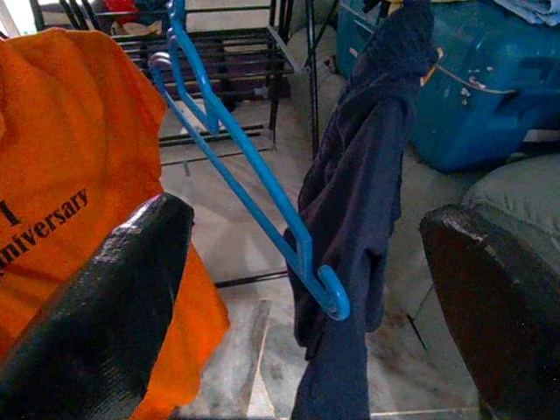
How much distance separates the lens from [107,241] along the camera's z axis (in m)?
0.073

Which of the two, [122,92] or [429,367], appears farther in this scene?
[429,367]

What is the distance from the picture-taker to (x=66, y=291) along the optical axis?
0.198 feet

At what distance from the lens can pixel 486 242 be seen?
0.073 m

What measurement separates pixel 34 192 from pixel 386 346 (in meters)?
0.808

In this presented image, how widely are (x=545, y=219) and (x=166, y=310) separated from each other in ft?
1.709

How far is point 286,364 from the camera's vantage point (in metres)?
0.837

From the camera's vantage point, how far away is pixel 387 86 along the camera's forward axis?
245mm

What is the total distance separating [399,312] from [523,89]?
0.608m

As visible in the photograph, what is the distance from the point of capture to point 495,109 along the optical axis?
54.8 centimetres

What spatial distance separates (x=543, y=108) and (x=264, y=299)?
0.741m

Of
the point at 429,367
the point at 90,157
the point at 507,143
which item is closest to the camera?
the point at 90,157

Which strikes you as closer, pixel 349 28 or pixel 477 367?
pixel 477 367

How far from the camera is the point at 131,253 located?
0.230 ft

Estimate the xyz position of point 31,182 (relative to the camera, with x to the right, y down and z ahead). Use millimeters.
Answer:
(-242, -23, 336)

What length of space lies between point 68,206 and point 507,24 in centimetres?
65.5

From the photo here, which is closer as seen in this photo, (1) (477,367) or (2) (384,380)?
(1) (477,367)

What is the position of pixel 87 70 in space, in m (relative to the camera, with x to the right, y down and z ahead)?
(-0.200, -0.140, 0.357)

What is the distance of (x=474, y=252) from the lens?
0.074m

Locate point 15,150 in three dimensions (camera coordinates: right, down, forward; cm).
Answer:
(-24.4, -5.1, 31.8)

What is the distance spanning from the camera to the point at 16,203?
331 mm

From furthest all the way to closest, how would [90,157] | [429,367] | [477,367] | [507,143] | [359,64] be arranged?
[429,367]
[507,143]
[90,157]
[359,64]
[477,367]

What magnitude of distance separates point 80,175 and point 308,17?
24.61 inches
